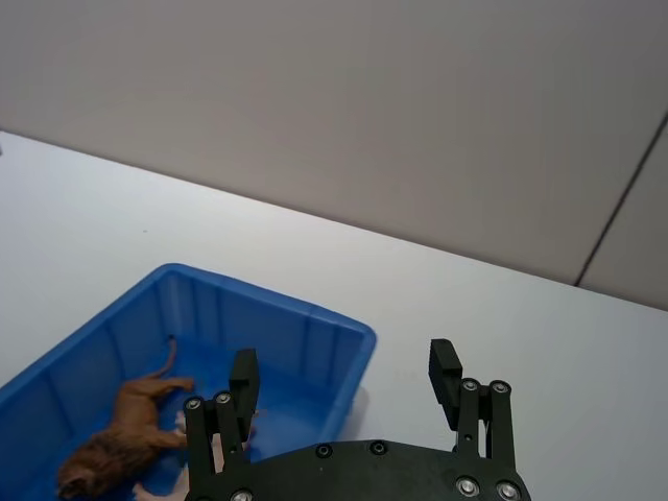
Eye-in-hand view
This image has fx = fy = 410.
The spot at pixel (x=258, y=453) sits 279 mm from the camera.
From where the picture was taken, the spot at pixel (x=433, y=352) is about 168 mm away.
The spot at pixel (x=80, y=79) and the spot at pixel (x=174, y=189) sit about 222 mm from each other.
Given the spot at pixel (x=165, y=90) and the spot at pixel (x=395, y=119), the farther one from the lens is the spot at pixel (x=165, y=90).
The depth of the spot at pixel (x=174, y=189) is 584 mm.
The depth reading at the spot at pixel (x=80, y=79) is 601 mm.
